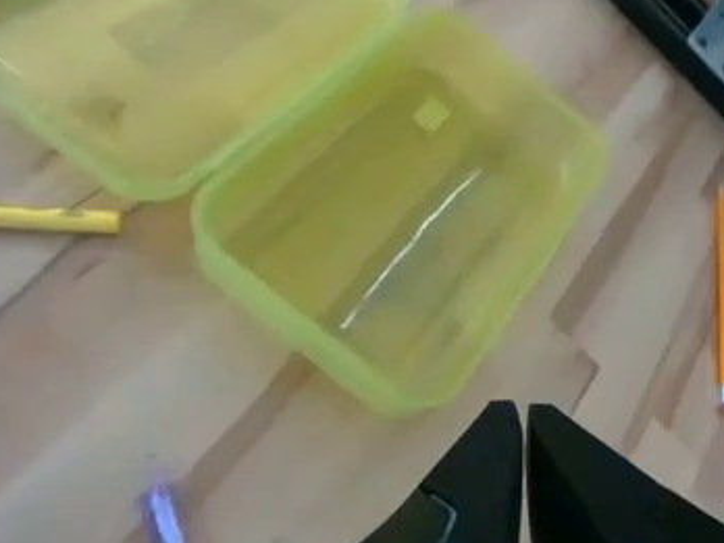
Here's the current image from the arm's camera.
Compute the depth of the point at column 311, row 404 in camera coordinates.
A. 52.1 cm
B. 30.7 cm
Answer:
B
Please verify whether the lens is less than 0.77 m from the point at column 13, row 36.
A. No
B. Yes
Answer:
B
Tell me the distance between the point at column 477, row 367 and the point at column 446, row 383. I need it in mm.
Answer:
21 mm
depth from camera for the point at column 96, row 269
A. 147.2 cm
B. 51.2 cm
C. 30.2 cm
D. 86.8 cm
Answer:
C
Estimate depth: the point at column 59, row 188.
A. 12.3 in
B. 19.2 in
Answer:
A
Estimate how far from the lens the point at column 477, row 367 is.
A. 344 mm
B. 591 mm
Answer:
A
